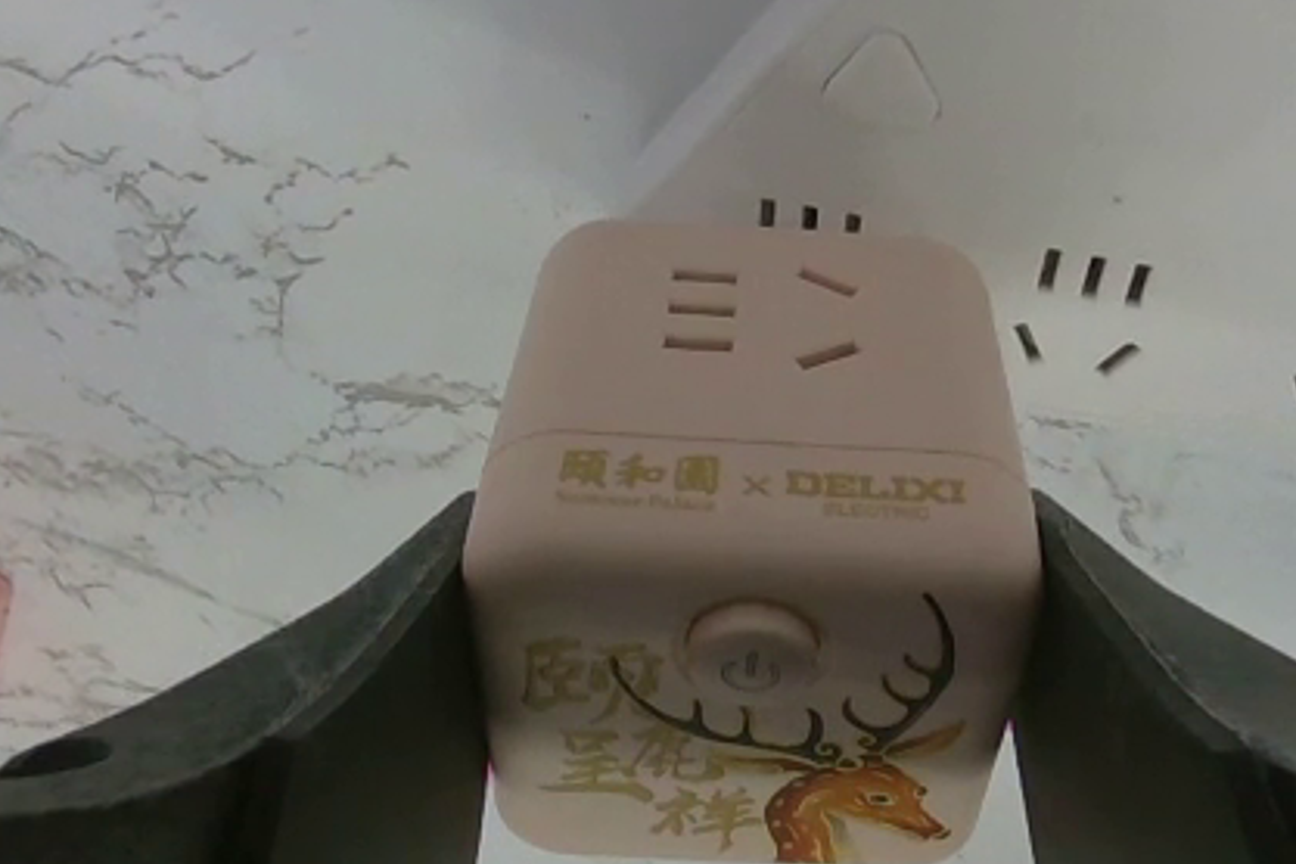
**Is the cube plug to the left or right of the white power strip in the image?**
left

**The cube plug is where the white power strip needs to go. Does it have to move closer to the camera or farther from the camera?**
closer

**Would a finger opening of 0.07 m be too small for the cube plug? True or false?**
false

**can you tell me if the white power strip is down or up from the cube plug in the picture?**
up

